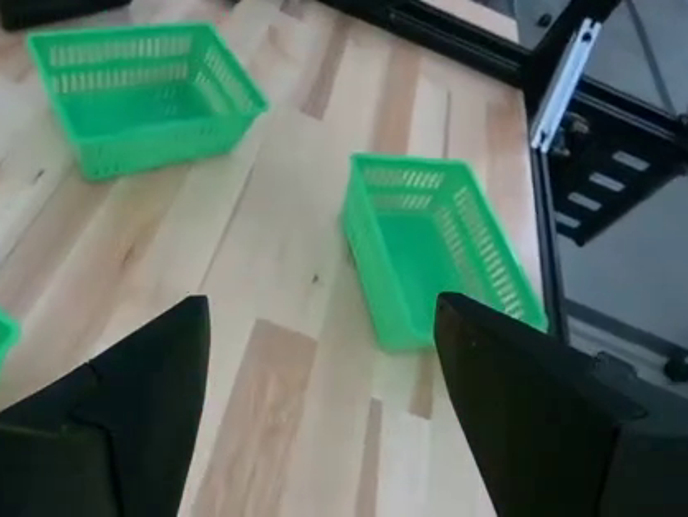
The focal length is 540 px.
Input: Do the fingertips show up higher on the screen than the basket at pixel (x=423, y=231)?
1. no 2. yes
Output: 1
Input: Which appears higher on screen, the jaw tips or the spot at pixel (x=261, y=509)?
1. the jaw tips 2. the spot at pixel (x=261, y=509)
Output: 1
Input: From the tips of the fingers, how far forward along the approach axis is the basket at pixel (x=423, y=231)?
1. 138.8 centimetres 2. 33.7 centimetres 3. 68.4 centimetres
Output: 2
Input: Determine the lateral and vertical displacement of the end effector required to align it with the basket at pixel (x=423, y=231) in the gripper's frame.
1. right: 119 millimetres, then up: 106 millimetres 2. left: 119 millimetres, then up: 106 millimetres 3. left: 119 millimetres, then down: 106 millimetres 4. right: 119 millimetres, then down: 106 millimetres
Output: 4
